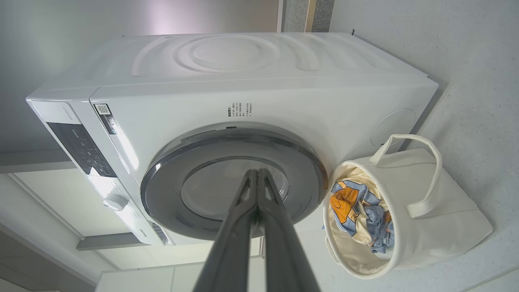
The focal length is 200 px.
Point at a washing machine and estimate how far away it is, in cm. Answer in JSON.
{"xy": [181, 110], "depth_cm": 38.2}
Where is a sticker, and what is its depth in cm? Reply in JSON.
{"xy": [240, 108], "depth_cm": 39.5}
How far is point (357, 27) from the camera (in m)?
0.730
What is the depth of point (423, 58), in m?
0.492
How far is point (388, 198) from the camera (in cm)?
35.8
